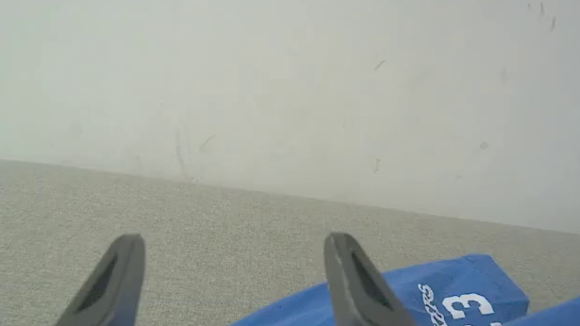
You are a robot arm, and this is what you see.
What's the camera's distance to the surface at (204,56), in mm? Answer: 585 mm
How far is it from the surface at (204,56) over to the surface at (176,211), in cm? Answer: 24.5 cm
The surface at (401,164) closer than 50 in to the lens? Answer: Yes
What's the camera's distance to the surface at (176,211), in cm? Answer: 41.4 cm
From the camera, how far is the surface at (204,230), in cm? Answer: 38.6 cm
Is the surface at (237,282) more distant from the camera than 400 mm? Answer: No
